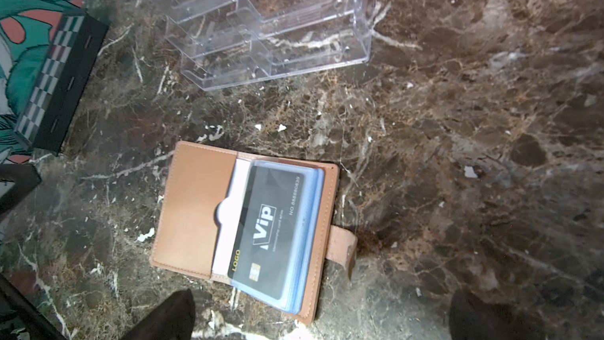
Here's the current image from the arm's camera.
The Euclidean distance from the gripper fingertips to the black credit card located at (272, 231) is 11.8 centimetres.
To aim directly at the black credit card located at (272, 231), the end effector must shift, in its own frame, down.
